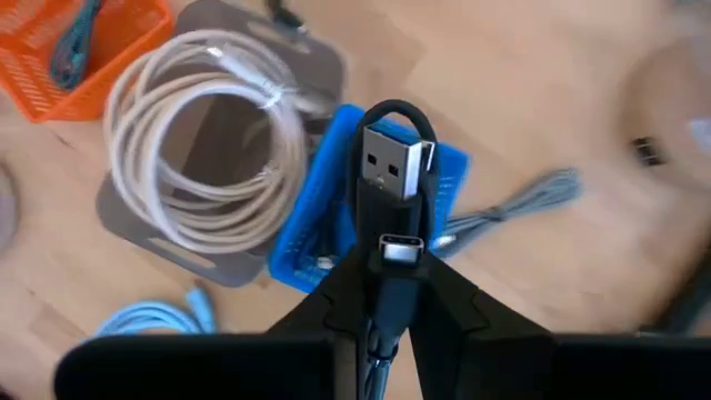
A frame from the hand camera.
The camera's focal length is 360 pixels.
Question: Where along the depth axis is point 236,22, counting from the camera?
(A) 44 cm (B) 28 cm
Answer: (B) 28 cm

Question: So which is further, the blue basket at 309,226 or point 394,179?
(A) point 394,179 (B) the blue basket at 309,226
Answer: (B) the blue basket at 309,226

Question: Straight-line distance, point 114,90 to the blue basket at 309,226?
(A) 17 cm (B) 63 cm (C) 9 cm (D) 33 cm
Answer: (A) 17 cm

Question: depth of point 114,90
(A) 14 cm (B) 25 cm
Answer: (B) 25 cm

